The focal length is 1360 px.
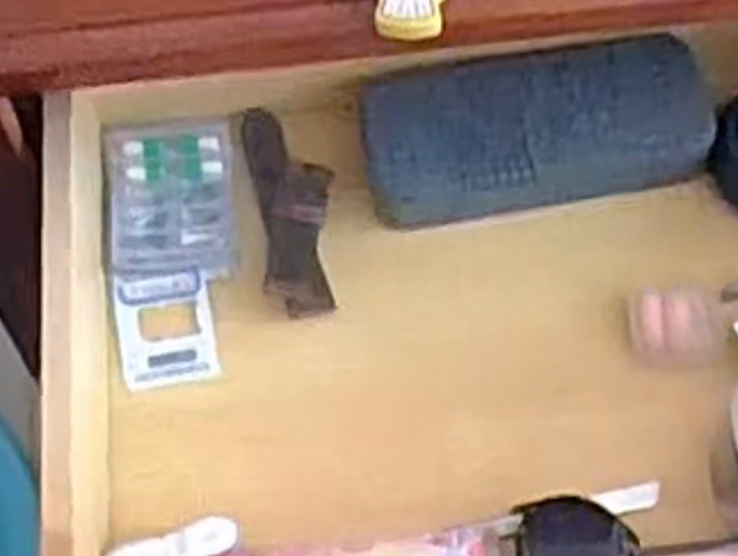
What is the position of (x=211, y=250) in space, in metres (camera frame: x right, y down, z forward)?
(-0.072, -0.013, 0.623)

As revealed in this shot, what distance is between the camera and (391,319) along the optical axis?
0.609m

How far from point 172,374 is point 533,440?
16.1cm

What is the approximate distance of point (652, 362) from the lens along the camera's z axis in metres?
0.592

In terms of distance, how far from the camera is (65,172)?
1.877 ft

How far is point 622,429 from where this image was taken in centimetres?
58.2

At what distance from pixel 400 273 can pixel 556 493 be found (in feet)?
0.400

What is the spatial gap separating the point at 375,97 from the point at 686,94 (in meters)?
0.141

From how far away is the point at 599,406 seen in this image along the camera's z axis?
0.588 meters

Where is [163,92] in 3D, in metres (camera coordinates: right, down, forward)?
(-0.097, -0.088, 0.645)

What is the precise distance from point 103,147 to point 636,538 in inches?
12.00

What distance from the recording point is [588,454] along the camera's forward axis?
1.892ft

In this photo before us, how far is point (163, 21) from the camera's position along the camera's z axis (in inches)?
20.34

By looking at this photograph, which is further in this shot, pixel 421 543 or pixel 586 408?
pixel 586 408

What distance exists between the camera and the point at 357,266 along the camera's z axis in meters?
0.616

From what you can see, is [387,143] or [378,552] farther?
[387,143]

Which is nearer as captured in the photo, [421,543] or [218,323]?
[421,543]

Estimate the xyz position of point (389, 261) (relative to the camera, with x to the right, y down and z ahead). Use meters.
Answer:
(0.009, -0.007, 0.617)

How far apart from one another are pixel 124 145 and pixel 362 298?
0.135m

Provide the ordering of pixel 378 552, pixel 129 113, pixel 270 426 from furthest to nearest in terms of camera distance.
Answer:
pixel 129 113, pixel 270 426, pixel 378 552

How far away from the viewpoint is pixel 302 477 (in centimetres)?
56.9

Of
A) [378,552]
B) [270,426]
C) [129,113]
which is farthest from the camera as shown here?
[129,113]

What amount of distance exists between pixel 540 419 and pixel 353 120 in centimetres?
16.6
